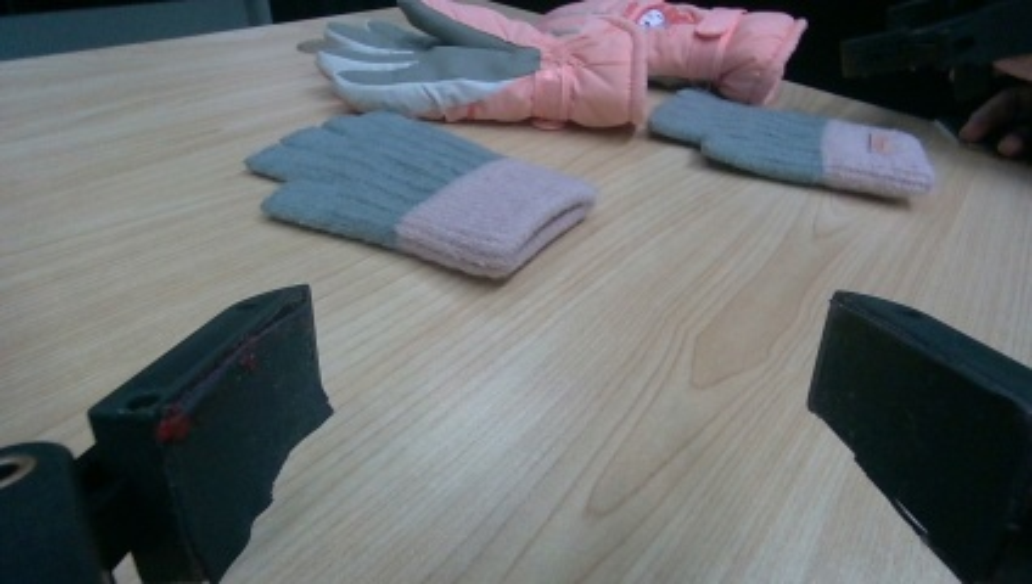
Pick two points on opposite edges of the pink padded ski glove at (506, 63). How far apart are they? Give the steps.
True size ≈ 20.0 cm
Edges: (322, 52), (645, 73)
Apparent size = sqrt((645 - 322)^2 + (73 - 52)^2) = 324 px
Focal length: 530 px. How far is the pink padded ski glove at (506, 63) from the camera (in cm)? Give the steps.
Depth = focal length * true size / apparent size = 530 * 20.0 / 324 = 32.7 cm
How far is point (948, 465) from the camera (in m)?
0.067
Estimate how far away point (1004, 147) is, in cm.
34.6
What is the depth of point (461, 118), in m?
0.316
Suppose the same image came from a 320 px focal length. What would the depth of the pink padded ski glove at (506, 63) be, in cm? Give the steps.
Depth = focal length * true size / apparent size = 320 * 20.0 / 324 = 19.8 cm
